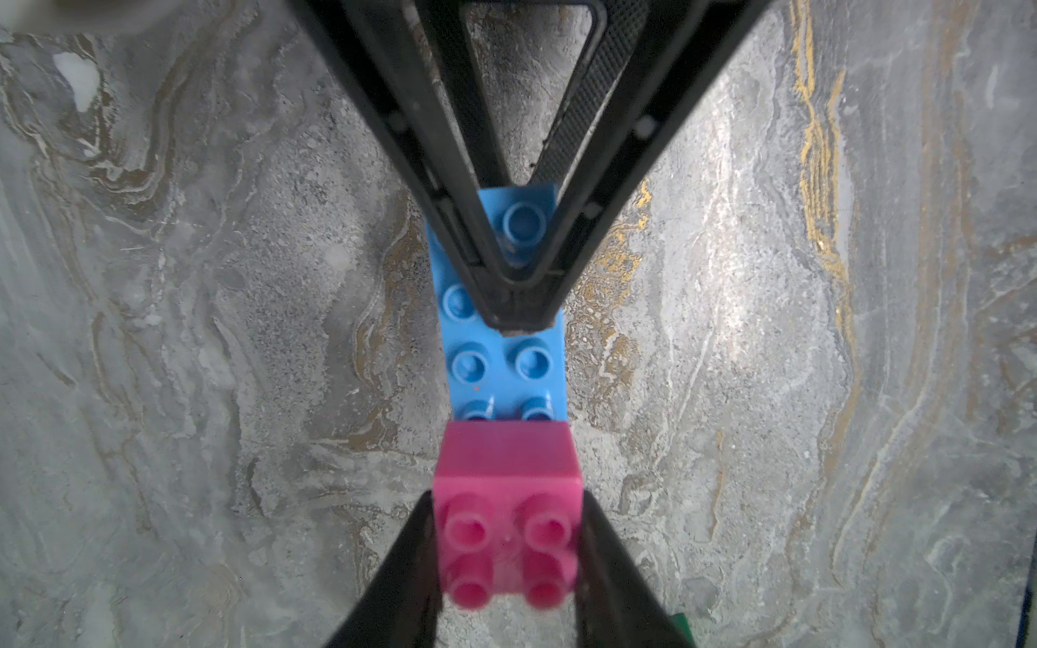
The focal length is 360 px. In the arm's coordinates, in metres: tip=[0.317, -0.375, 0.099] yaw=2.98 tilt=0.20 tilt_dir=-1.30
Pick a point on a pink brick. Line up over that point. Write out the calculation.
Pink brick: pixel (508, 487)
Going straight down, the gripper lands at: (511, 512)
Error right in the picture ≈ 0.001 m
Error up in the picture ≈ 0.019 m
Picture right, in the arm's axes = (cos(yaw), sin(yaw)) = (cos(2.98), sin(2.98)) = (-0.987, 0.161)
Picture up, in the arm's axes = (-sin(yaw), cos(yaw)) = (-0.161, -0.987)
Move = error right × picture right + error up × picture up = 0.001 × (-0.987, 0.161) + 0.019 × (-0.161, -0.987) = (-0.004, -0.019) m
New position = tip + move = (0.317, -0.375) + (-0.004, -0.019) = (0.313, -0.394) m
Distance to move = √((-0.004)² + (-0.019)²) = 0.019 m
Lined up before moving (within 0.02 m)? 0.019 < 0.02, so yes
